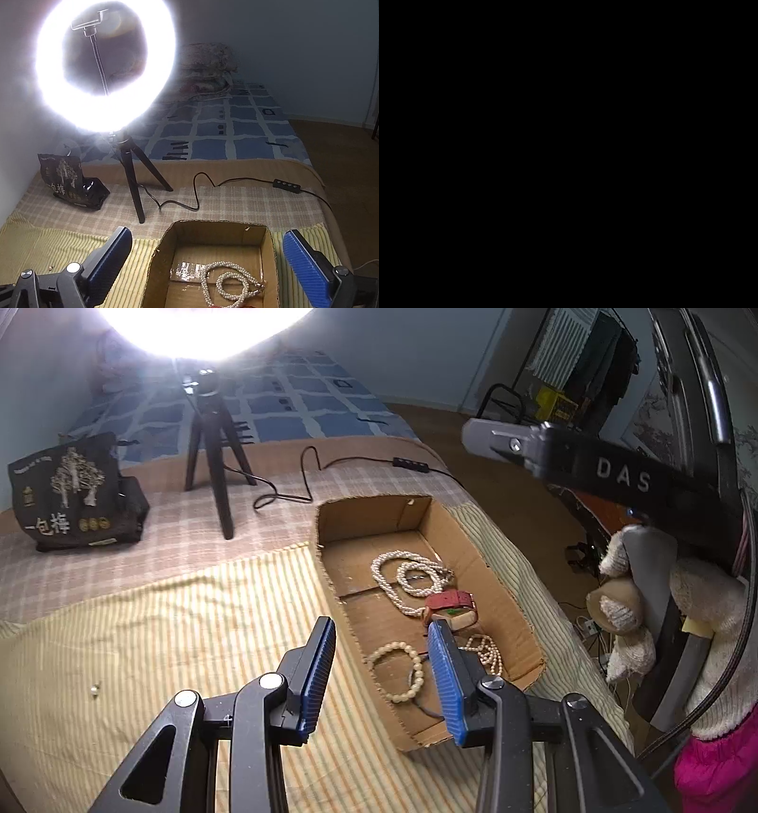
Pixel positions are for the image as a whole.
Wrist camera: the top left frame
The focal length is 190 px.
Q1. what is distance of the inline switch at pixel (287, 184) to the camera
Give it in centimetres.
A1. 41.1 cm

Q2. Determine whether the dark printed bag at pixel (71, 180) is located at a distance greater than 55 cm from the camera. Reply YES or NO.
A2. NO

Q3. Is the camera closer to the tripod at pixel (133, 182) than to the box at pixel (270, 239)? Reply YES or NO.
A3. NO

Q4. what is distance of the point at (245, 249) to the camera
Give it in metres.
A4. 0.295 m

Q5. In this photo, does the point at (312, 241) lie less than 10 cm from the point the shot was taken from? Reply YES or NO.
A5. NO

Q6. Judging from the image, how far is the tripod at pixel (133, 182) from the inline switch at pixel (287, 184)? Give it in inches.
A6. 13.9 in

